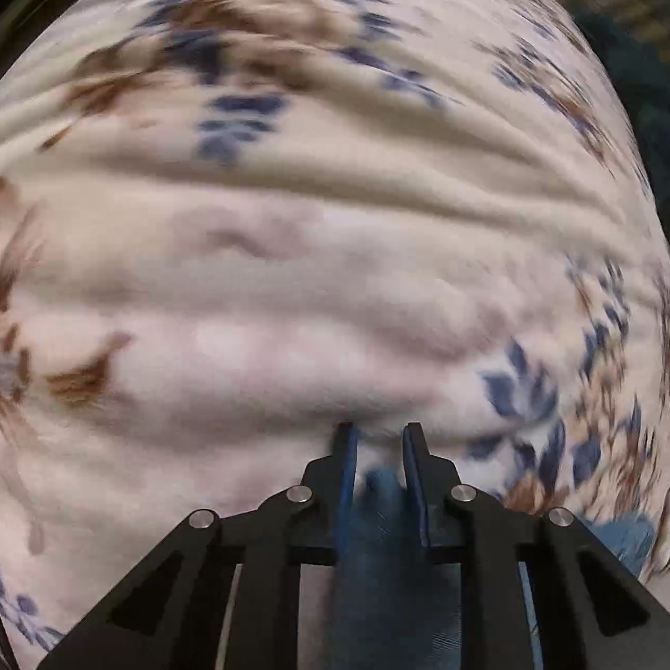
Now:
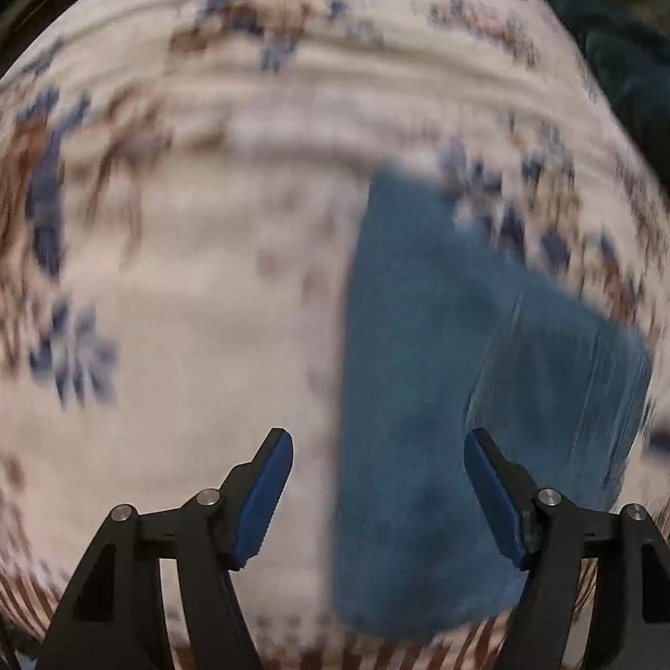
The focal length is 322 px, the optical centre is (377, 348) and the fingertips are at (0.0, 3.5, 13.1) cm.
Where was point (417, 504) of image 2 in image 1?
out of view
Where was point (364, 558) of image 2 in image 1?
out of view
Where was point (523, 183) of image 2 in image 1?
[581, 376]
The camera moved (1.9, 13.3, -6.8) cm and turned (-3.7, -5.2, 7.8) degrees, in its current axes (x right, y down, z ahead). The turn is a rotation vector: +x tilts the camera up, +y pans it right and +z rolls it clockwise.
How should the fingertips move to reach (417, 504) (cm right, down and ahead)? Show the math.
Match in image 1: out of view, so can't triangulate
Depth ≈ 16.3 cm
Right of the camera ≈ 2.2 cm
Down from the camera ≈ 8.7 cm
Offset = (right, down, depth) − fingertips = (2.2, 8.7, 16.3) − (0.0, 3.5, 13.1) = (2.2, 5.2, 3.2) cm
Is that point where the fingertips would close? no
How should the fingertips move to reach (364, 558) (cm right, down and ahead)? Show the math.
Match in image 1: out of view, so can't triangulate
Depth ≈ 15.5 cm
Right of the camera ≈ -0.7 cm
Down from the camera ≈ 11.9 cm
Offset = (right, down, depth) − fingertips = (-0.7, 11.9, 15.5) − (0.0, 3.5, 13.1) = (-0.7, 8.4, 2.4) cm
Is that point where the fingertips would close? no
